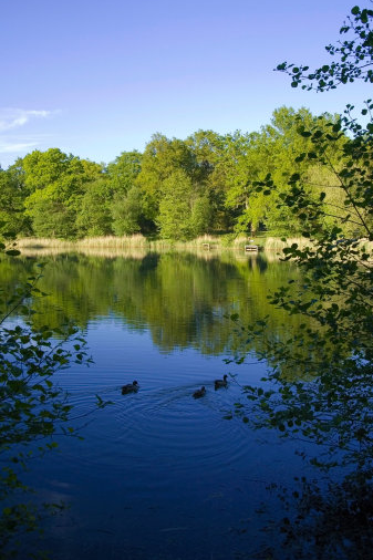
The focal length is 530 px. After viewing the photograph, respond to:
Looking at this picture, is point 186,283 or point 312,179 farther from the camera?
point 312,179

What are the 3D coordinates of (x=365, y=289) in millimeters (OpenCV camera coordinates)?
(2110, 110, 6202)

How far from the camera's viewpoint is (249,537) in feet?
21.4

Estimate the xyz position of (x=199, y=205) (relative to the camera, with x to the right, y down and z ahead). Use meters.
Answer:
(1.81, -10.18, 71.78)

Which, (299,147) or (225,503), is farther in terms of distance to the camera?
(299,147)

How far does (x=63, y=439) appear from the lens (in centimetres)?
1000

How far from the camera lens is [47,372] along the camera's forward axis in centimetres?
516

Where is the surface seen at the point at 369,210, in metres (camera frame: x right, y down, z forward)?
(2.09, -0.79, 6.02)

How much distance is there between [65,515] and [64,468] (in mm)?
1555

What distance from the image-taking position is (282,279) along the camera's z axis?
34.6m

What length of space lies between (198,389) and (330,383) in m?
7.47

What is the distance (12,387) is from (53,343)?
12.8m

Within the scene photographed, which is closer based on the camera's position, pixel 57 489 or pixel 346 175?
pixel 346 175

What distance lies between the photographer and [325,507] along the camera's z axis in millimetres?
6891

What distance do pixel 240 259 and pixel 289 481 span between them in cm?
4532

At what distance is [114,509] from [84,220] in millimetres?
72075

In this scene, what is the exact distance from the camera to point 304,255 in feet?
18.9

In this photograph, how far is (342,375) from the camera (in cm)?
590

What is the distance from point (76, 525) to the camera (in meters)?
6.97

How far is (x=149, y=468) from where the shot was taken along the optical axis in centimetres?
868

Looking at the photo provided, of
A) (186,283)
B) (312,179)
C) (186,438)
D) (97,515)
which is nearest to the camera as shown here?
(97,515)

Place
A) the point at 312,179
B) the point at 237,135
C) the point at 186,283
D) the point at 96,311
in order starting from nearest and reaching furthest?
the point at 96,311
the point at 186,283
the point at 312,179
the point at 237,135

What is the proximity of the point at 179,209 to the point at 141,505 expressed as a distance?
65686mm
